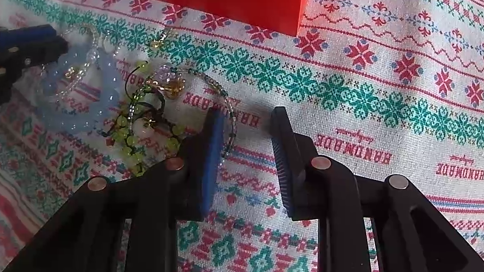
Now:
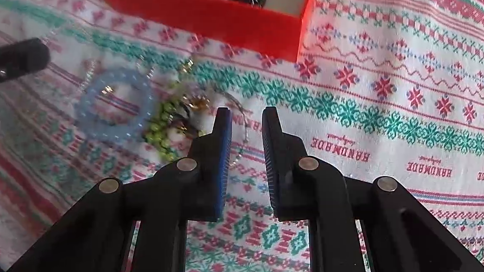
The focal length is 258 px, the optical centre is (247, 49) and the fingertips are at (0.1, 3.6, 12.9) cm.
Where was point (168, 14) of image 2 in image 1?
out of view
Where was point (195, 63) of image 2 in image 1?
[169, 38]
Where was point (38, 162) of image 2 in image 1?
out of view
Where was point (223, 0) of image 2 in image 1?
out of view
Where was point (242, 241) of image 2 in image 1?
[223, 268]
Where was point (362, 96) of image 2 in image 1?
[381, 79]
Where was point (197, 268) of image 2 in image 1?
out of view
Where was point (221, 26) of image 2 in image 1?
out of view
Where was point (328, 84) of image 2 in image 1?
[337, 64]
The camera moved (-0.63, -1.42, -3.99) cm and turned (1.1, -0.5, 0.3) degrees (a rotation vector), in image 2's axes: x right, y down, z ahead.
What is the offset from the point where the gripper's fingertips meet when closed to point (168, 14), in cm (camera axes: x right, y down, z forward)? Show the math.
Match in image 1: out of view, so can't triangulate
Depth ≈ 18.7 cm
Right of the camera ≈ -5.9 cm
Down from the camera ≈ -2.7 cm
Offset = (right, down, depth) - fingertips = (-5.9, -2.7, 18.7) - (0.1, 3.6, 12.9) = (-6.0, -6.3, 5.8) cm
Would closing now pinch that exact spot? no
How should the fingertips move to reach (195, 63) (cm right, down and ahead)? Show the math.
Match in image 1: (169, 38)
Lens distortion: small
Corrected for the turn = (169, 38) rotated by (-1.1, 0.5, -0.3) degrees = (171, 43)
Disparity in x = 171 - 195 = -24 px
Pixels from centre = 171 - 247 = -76 px
Depth = (focal length × move right - pixels from centre × move ahead) / disparity = (258 × (-0.63) - (-76) × (-3.99)) / (-24) = (-162.54 - 303.24) / (-24) = -465.78 / (-24) = 19.4 cm
Right of the camera = (x - centre x) × depth / focal length = (195 - 247) × 19.4 / 258 = -3.9 cm
Down from the camera = (y - centre y) × depth / focal length = (63 - 49) × 19.4 / 258 = 1.1 cm
Offset = (right, down, depth) - fingertips = (-3.9, 1.1, 19.4) - (0.1, 3.6, 12.9) = (-4.0, -2.5, 6.5) cm
Would closing now pinch that exact spot? no
